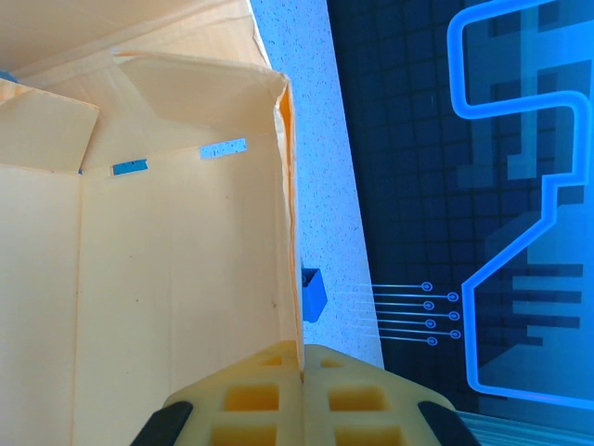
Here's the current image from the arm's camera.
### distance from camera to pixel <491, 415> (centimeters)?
64.6 centimeters

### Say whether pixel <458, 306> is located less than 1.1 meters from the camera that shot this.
yes

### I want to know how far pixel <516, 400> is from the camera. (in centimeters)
61.6 centimeters

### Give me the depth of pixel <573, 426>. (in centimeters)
59.3 centimeters

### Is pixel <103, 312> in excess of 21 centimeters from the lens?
no

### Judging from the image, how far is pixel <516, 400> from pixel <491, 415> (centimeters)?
5.7 centimeters

